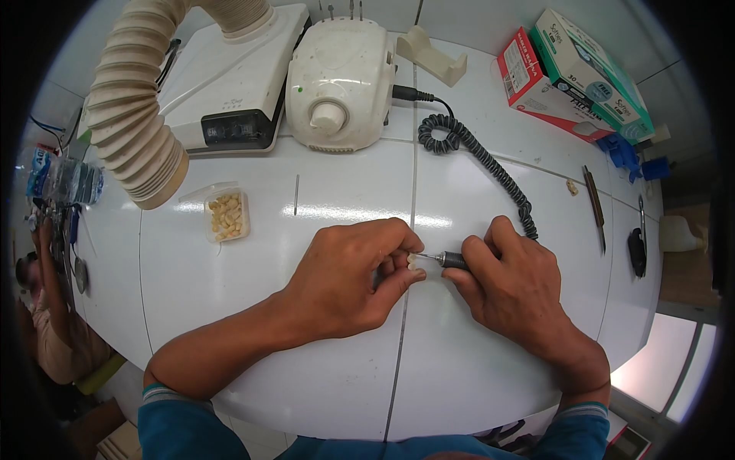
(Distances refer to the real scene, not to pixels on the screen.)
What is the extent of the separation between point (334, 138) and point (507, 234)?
18.8cm

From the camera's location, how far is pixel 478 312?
20.8cm

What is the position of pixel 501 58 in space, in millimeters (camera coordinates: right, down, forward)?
(201, -272, 233)

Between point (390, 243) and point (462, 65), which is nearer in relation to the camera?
point (390, 243)

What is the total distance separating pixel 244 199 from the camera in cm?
22.3

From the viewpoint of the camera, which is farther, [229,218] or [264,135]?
[229,218]

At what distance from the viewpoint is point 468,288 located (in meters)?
0.21

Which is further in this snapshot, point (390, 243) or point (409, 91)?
point (409, 91)

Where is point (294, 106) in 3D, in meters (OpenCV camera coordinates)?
(-0.067, -0.120, 0.183)

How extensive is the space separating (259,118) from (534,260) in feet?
0.93

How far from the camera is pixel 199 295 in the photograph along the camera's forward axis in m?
0.24

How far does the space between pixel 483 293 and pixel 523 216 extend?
0.11 metres

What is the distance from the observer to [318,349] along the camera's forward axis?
0.24 meters

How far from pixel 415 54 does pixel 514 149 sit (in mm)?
178

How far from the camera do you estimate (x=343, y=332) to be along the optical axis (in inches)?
7.19

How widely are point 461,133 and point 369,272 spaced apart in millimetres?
181

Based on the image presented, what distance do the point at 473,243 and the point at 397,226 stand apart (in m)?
0.08

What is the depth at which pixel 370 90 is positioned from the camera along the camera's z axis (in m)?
0.18

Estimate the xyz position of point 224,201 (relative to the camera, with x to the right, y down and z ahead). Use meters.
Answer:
(-0.161, -0.041, 0.226)

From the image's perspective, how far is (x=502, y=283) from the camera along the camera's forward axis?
0.581ft

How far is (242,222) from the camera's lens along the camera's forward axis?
0.737 ft
